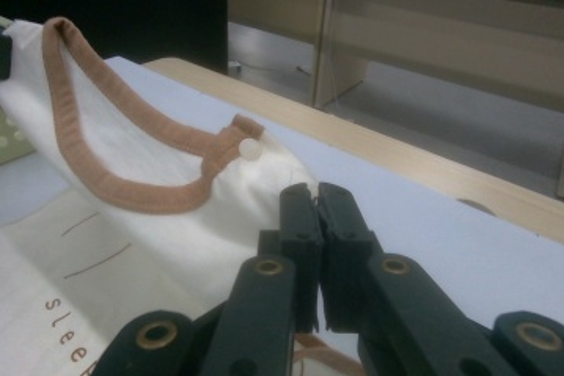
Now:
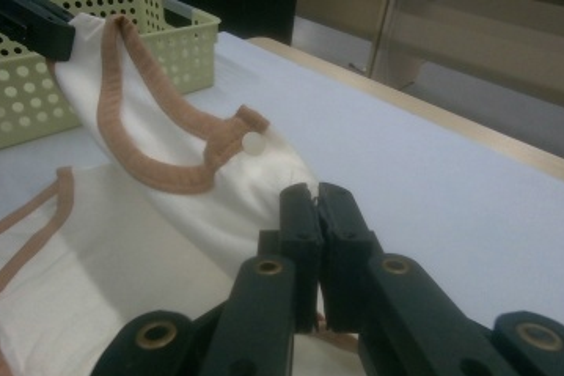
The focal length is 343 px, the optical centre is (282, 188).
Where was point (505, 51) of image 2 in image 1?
[444, 45]
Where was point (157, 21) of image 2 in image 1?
hidden
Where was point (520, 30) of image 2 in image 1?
[456, 24]
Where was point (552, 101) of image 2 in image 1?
[494, 92]
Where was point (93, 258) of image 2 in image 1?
out of view
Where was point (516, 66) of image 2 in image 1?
[456, 60]
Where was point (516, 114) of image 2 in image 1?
[463, 104]
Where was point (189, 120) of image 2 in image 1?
moved
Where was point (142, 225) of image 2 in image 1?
out of view
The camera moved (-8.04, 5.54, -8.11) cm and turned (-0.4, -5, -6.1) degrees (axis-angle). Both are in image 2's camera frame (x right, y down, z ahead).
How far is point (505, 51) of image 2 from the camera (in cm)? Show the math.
Match in image 1: (444, 45)
Lens distortion: small
With the camera's turn undone = (444, 45) rotated by (0.4, 5, 6.1) degrees = (498, 56)
Parallax in x = 498 − 505 = -7 px, too small to triangulate
Depth by eye ≈ 138.9 cm
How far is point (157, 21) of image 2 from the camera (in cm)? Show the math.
Match in image 1: hidden, so can't triangulate
Depth by eye ≈ 51.2 cm
